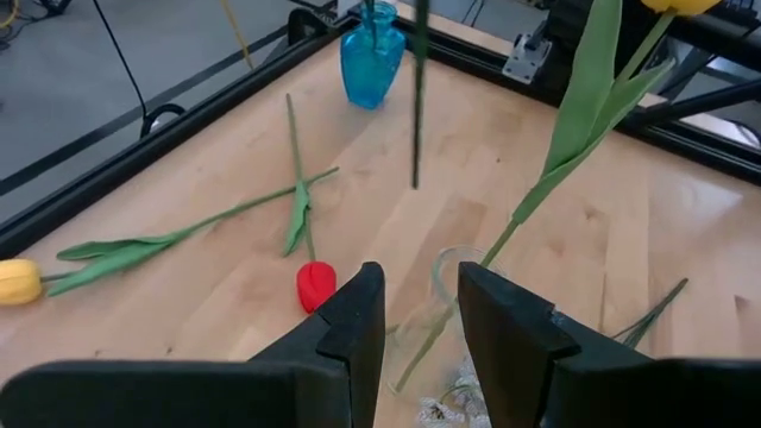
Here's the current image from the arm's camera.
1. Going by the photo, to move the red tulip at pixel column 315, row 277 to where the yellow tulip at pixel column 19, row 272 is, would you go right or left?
left
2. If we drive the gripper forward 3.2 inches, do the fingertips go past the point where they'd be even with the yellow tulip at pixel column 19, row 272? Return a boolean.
false
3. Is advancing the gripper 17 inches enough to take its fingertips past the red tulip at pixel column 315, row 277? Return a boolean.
true
